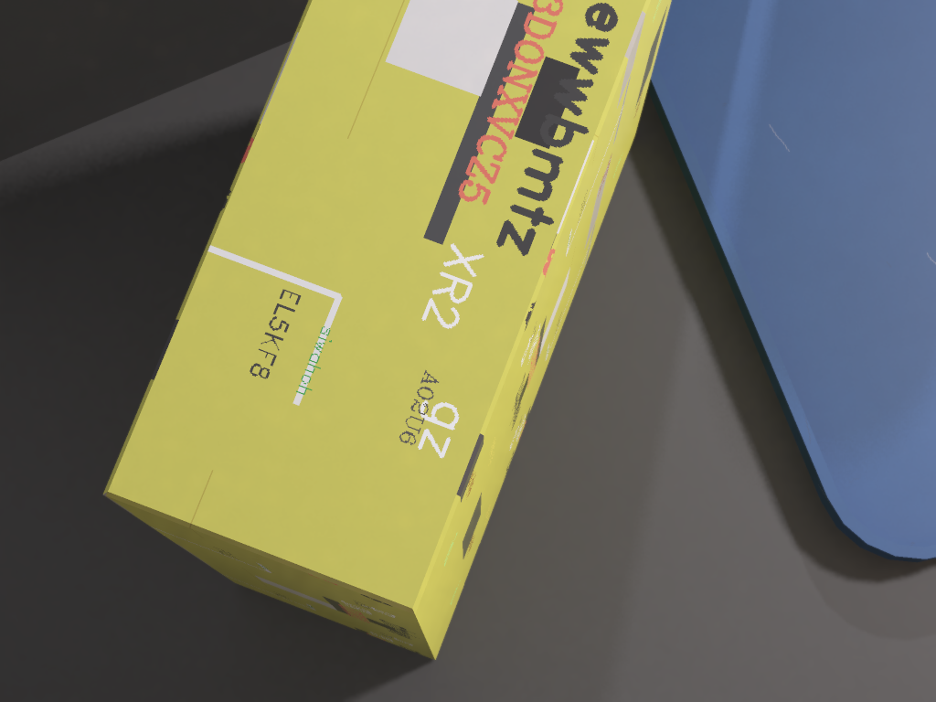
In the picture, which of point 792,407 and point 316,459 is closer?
point 316,459

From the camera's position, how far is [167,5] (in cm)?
54.8

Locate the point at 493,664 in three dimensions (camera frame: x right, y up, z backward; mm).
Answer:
(7, -88, -576)

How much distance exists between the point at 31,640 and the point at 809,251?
0.815 feet

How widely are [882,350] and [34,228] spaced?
24.9 centimetres

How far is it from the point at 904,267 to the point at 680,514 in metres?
0.097

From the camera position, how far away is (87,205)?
1.973 ft

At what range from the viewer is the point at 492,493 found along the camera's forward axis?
529 millimetres

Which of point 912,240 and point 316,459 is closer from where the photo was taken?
point 316,459

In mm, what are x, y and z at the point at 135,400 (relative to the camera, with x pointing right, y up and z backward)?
(-96, -14, -591)

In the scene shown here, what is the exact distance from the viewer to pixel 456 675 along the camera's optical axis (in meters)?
0.576

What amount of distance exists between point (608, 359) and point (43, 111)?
0.176 m

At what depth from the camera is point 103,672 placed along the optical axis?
57.6 cm

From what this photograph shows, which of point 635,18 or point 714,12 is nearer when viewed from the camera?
point 635,18

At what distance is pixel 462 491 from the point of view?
1.226 ft

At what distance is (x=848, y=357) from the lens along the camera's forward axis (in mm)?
589

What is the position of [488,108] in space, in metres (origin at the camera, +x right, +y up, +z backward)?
(0.004, 0.045, -0.385)

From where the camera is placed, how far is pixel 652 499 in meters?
0.585

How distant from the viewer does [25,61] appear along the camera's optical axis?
543mm

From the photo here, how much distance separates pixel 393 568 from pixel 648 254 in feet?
0.814
